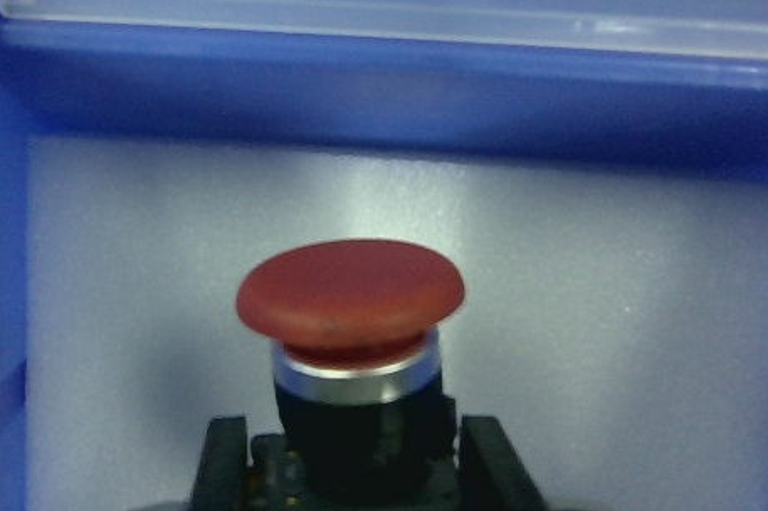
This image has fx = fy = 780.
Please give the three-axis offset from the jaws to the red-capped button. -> Approximately 0.4 cm to the left, 4.0 cm up and 2.3 cm back.
